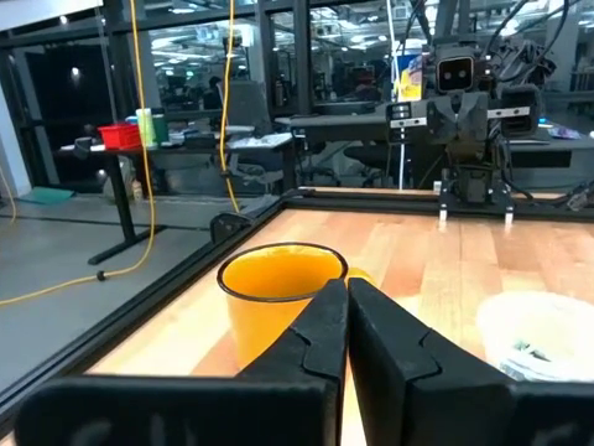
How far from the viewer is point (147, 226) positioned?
346.7 cm

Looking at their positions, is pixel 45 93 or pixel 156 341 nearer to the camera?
pixel 156 341

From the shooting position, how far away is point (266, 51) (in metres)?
3.362

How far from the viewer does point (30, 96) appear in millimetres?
4393

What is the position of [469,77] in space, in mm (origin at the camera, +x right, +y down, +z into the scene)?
(226, -190, 521)

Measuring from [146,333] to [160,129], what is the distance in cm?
216.8

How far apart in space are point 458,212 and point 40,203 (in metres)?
5.073

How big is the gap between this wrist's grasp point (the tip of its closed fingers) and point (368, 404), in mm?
33

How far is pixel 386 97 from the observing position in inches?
46.17

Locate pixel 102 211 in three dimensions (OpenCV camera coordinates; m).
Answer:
(-2.026, -0.122, 4.160)

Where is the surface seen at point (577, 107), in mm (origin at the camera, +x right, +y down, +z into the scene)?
(2133, -880, 3004)

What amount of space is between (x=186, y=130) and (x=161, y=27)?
5.674ft

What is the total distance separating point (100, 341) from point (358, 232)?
1.412 feet

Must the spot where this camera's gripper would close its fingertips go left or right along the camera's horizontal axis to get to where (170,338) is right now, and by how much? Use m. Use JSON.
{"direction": "left", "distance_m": 0.147}

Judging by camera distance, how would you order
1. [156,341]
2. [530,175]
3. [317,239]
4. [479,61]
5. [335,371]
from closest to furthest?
[335,371] < [156,341] < [479,61] < [317,239] < [530,175]

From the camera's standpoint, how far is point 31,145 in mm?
4592

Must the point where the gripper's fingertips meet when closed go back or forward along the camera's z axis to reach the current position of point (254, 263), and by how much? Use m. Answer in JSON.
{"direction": "forward", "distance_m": 0.276}

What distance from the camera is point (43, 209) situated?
4312mm

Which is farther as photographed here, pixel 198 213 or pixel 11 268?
pixel 198 213

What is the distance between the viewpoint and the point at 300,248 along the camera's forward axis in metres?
0.397

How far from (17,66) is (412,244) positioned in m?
5.166

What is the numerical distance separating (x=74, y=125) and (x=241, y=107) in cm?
251.6

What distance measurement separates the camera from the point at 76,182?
4.751 metres

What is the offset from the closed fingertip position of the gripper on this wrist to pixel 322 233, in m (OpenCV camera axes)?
(0.033, -0.002, 0.587)

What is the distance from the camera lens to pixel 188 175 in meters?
3.849

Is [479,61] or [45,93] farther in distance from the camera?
[45,93]

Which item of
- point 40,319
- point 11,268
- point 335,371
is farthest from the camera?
point 11,268
